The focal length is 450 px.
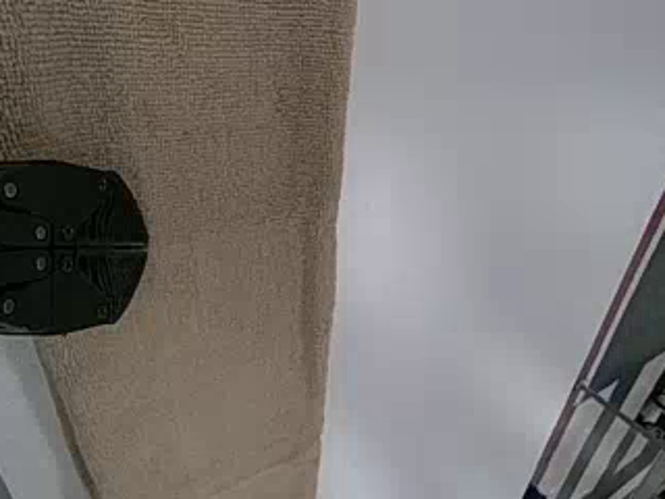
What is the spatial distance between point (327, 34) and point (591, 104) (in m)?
0.242

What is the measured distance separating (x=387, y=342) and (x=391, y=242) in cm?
9.0

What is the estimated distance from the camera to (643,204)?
0.473 metres

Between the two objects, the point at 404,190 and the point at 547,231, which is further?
the point at 547,231

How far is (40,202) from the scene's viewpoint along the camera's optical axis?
133mm

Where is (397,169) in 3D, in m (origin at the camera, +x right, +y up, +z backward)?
(0.038, 0.047, -0.269)

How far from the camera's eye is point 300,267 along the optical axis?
256 millimetres

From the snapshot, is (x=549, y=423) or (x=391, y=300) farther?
(x=549, y=423)

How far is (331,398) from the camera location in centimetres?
34.2

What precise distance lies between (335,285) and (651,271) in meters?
3.418

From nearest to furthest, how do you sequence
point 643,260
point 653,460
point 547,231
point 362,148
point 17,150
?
point 17,150 → point 362,148 → point 547,231 → point 643,260 → point 653,460

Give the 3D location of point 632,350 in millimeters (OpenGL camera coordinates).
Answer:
(2256, -761, -3558)

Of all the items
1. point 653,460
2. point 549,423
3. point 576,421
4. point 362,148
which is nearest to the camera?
point 362,148

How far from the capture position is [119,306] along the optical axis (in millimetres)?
169

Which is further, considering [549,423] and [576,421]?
[576,421]

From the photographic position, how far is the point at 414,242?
1.012 feet

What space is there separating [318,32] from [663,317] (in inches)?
167.50

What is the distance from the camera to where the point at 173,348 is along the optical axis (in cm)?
23.7

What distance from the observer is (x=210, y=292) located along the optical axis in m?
0.233

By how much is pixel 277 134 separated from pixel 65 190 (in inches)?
3.96

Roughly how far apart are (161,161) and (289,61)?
72 millimetres

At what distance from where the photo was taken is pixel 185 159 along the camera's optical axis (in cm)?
19.4

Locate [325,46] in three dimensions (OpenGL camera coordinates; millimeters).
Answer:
(-4, 92, -203)
